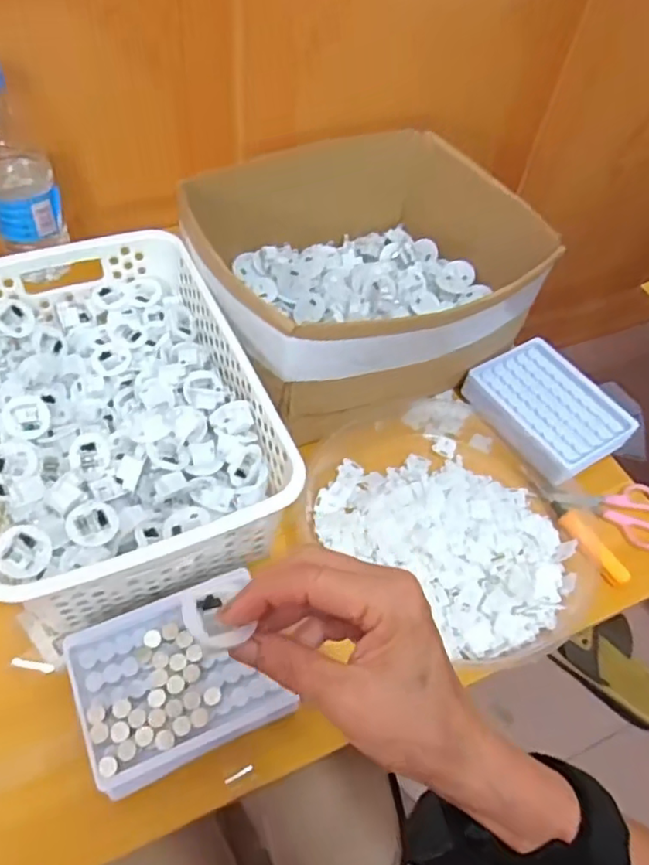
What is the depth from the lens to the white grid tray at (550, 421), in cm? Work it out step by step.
Edge pixels: (494, 357), (601, 460)
Physical size parallel to the image plane ≈ 14.0 cm
Size in pixels = √((601 - 494)² + (460 - 357)²) = 149 px
Focal length ≈ 620 px
Distance = focal length × physical size / size in pixels = 620 × 14.0 / 149 = 58.3 cm
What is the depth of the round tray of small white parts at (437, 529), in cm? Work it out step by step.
Edge pixels: (340, 430), (557, 646)
Physical size parallel to the image plane ≈ 25.8 cm
Size in pixels = √((557 - 340)² + (646 - 430)²) = 306 px
Distance = focal length × physical size / size in pixels = 620 × 25.8 / 306 = 52.3 cm
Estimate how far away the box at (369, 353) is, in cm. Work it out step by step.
Edge pixels: (236, 337), (543, 218)
Physical size parallel to the image plane ≈ 31.4 cm
Size in pixels = √((543 - 236)² + (337 - 218)²) = 329 px
Distance = focal length × physical size / size in pixels = 620 × 31.4 / 329 = 59.2 cm
